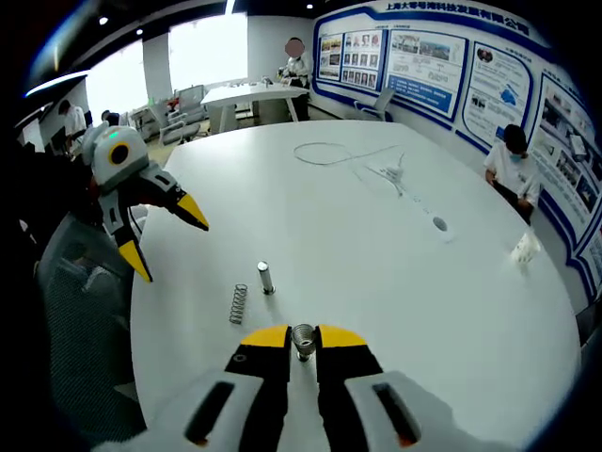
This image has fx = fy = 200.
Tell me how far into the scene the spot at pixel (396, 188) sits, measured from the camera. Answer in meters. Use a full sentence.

The distance from the camera to the spot at pixel (396, 188) is 0.429 meters.

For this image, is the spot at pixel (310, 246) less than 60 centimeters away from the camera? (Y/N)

Y

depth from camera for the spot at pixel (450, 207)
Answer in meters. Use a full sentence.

The spot at pixel (450, 207) appears at a camera distance of 0.400 meters.

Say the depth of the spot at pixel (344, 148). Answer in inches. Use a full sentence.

The estimated depth of the spot at pixel (344, 148) from the camera is 22.6 inches.

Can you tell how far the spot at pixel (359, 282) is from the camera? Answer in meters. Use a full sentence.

Seen from the camera, the spot at pixel (359, 282) lies at a depth of 0.262 meters.

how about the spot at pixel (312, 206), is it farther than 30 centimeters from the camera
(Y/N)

Y

